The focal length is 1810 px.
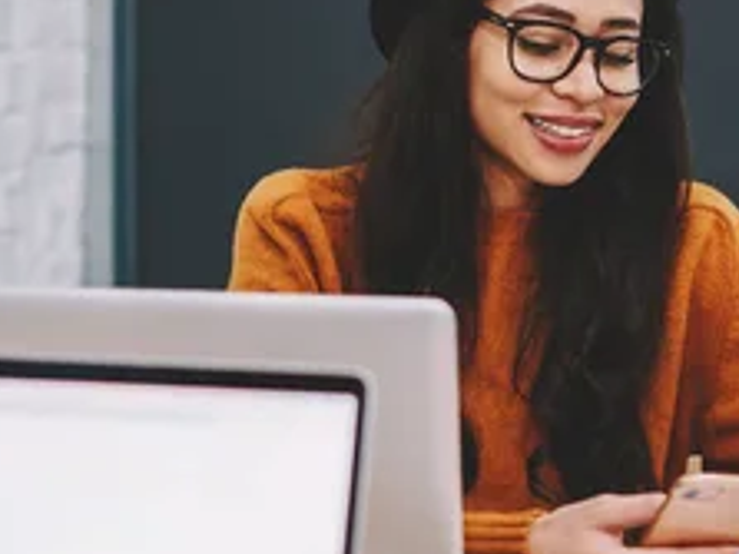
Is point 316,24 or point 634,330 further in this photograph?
point 316,24

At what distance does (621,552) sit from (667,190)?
0.69 meters

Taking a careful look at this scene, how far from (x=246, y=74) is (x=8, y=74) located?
397mm

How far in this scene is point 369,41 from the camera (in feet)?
8.69

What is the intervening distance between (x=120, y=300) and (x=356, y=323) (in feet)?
0.50

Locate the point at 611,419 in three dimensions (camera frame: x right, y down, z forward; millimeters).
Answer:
(240, 142, 1807)

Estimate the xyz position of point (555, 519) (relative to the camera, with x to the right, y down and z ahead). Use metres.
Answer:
(0.13, 0.17, 1.29)

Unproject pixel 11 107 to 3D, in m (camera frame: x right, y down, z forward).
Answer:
(-0.49, -0.23, 2.45)

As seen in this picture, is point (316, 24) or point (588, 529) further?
point (316, 24)

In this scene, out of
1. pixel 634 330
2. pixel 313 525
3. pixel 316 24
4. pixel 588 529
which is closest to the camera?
pixel 313 525

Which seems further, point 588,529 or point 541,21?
point 541,21

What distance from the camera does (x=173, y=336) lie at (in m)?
1.15

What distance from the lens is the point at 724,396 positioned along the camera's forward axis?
179cm

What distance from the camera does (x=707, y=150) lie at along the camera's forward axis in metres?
2.55

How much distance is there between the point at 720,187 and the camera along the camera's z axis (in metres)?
2.55

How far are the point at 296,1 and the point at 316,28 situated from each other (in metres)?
0.05

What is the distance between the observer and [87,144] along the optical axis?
269 cm

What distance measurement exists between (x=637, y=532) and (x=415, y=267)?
0.63m

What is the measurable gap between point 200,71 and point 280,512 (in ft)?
6.06

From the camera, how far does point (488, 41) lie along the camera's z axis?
1.88 m

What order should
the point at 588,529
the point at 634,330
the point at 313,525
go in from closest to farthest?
1. the point at 313,525
2. the point at 588,529
3. the point at 634,330

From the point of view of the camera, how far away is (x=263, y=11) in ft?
8.79

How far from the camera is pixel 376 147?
1.94m
